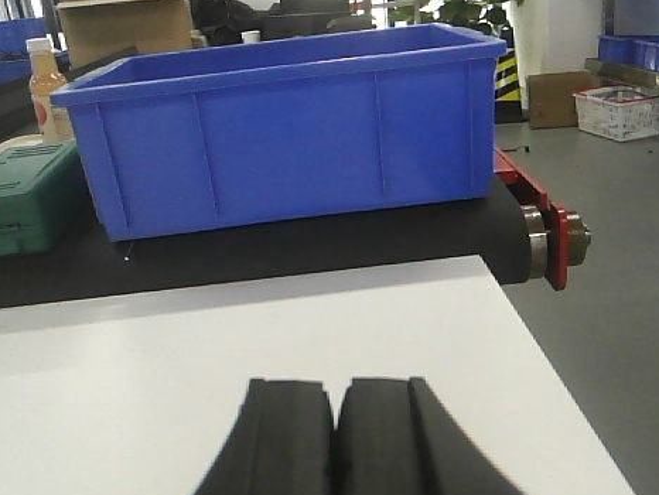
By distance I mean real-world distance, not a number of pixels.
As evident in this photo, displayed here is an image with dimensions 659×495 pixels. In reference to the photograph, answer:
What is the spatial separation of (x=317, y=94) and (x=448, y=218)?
0.20 meters

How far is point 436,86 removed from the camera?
74.1 cm

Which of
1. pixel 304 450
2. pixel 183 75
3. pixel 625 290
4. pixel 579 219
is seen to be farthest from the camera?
pixel 625 290

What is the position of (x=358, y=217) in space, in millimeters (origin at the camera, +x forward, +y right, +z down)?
(794, 32, -34)

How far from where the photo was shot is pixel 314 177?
775mm

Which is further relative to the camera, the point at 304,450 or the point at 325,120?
the point at 325,120

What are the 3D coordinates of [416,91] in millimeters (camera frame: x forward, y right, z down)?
(742, 91, -165)

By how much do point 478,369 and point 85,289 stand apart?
440 millimetres

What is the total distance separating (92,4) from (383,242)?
2.17m

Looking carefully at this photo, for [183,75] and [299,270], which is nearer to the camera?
[299,270]

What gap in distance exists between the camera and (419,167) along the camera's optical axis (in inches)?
30.49

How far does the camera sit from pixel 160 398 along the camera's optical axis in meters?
0.57

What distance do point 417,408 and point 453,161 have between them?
2.257 feet

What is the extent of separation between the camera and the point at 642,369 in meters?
1.80

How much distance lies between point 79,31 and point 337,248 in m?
2.24

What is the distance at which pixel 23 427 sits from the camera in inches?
21.55

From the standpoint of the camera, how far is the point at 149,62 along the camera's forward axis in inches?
40.29

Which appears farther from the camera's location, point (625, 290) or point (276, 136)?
point (625, 290)

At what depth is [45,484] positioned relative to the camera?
0.48m

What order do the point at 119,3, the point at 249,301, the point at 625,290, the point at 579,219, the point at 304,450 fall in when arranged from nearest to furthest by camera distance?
the point at 304,450 → the point at 249,301 → the point at 579,219 → the point at 625,290 → the point at 119,3

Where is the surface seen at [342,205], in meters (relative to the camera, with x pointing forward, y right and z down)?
(0.788, 0.015, -0.047)

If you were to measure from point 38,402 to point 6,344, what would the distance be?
129 mm

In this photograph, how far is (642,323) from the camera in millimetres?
2013
